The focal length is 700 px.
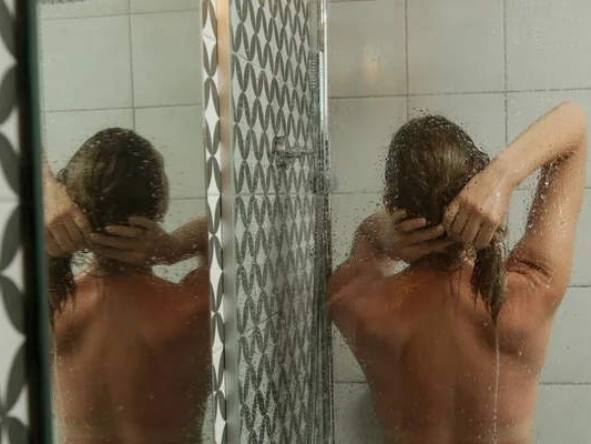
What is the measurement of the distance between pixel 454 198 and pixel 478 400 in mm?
372

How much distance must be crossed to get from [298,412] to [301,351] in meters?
0.11

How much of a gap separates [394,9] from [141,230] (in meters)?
0.71

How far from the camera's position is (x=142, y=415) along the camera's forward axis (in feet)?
2.41

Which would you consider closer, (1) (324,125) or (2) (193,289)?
(2) (193,289)

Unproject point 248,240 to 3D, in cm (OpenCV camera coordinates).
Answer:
(-7, 3, 106)

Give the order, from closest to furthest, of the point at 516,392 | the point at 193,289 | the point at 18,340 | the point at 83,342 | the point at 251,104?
the point at 18,340
the point at 83,342
the point at 193,289
the point at 251,104
the point at 516,392

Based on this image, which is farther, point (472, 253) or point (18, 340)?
point (472, 253)

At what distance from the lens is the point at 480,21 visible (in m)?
1.21

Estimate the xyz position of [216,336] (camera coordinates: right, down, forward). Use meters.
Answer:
(-0.11, 0.16, 0.96)

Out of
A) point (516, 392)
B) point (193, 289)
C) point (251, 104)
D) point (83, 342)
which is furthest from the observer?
point (516, 392)

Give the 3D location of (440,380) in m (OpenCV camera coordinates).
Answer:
(0.27, 0.29, 1.29)

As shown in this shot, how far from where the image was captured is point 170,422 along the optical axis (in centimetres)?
80

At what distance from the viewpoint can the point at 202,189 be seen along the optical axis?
0.88 m

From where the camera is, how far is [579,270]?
125cm

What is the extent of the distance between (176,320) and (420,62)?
26.1 inches

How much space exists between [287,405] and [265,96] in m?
0.54

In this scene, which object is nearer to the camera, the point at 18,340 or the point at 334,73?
the point at 18,340

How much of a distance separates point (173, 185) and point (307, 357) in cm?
60

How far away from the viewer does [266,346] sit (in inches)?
44.9

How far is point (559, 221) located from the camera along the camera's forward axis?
4.10ft

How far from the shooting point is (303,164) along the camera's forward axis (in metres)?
1.26

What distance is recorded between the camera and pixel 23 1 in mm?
493
